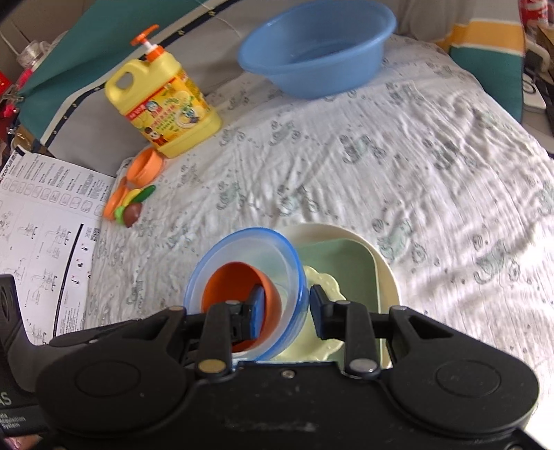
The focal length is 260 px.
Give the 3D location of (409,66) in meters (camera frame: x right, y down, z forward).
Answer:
(0.206, -0.272, 0.334)

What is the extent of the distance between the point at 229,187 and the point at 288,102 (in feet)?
0.60

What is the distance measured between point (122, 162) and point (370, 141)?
72.6 cm

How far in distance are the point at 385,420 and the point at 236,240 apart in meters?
0.15

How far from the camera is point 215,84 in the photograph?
0.51 meters

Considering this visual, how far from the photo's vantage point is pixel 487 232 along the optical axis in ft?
0.62

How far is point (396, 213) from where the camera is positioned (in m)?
0.24

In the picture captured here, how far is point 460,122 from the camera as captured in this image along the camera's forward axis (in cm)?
25.5

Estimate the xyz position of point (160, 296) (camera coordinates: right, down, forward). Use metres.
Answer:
(-0.182, 0.098, 0.329)

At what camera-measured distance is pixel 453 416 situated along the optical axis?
0.03m

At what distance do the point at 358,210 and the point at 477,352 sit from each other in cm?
22.2

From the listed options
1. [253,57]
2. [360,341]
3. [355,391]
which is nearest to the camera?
[355,391]

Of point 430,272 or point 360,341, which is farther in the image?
point 430,272

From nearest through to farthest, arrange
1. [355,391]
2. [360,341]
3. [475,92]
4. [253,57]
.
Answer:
[355,391] < [360,341] < [475,92] < [253,57]

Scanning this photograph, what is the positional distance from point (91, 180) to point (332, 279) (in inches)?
32.39

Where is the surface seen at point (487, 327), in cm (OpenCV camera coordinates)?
(16.9, 8.3, 15.6)

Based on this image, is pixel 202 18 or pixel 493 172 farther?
pixel 202 18

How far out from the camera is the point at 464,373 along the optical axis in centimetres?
4.4

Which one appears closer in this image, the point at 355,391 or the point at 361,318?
the point at 355,391

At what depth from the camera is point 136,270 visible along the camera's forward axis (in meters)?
0.38

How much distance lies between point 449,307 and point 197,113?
48.1 centimetres

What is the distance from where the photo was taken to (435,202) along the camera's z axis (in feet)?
0.74

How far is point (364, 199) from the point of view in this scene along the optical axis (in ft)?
0.88
